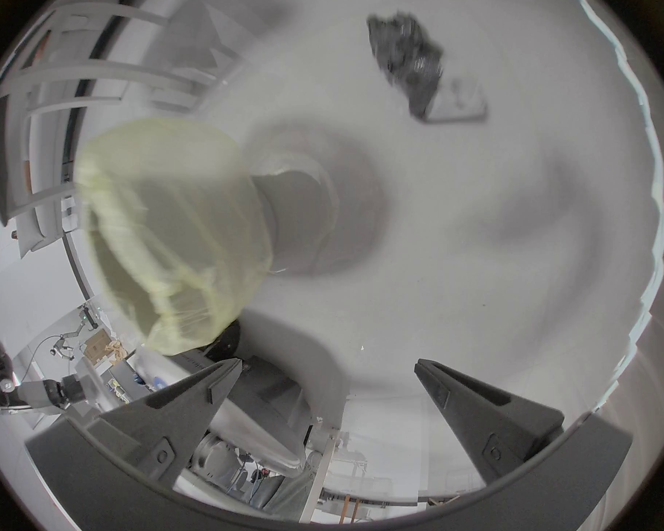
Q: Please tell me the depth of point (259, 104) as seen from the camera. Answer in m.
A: Approx. 0.253 m.
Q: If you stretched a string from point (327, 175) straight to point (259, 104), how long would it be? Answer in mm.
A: Approx. 182 mm.
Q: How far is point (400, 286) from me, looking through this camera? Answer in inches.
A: Approx. 12.6 in.
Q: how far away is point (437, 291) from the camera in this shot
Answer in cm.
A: Approx. 30.5 cm.
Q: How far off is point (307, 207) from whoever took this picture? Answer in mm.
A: Approx. 308 mm.
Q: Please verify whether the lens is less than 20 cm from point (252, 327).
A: Nope.
